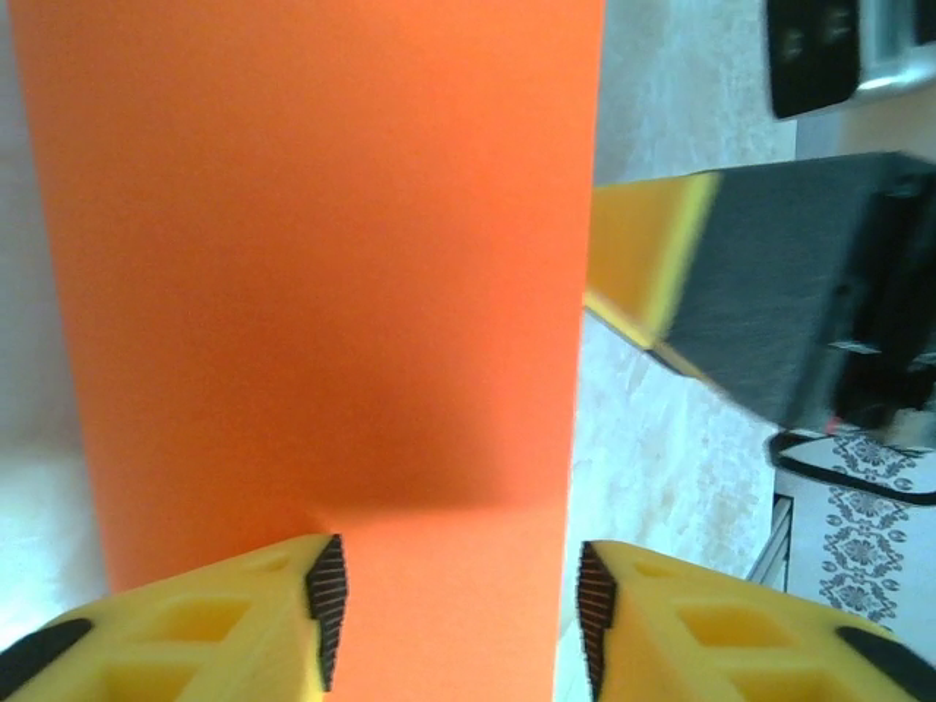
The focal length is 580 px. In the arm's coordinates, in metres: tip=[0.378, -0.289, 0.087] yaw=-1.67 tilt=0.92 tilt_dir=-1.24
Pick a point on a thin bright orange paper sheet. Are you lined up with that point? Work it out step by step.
Thin bright orange paper sheet: pixel (316, 204)
Where the gripper would land if lowered straight down: (410, 544)
Error right in the image ≈ -0.014 m
Error up in the image ≈ 0.057 m
Image right, in the arm's axes = (cos(yaw), sin(yaw)) = (cos(-1.67), sin(-1.67)) = (-0.099, -0.995)
Image up, in the arm's axes = (-sin(yaw), cos(yaw)) = (0.995, -0.099)
Move = error right * image right + error up * image up = -0.014 * (-0.099, -0.995) + 0.057 * (0.995, -0.099) = (0.058, 0.008) m
Goal = tip + move = (0.378, -0.289) + (0.058, 0.008) = (0.436, -0.281) m
Length of the move = sqrt(0.058^2 + 0.008^2) = 0.059 m
Lined up (within 0.02 m)? 0.059 >= 0.02, so no
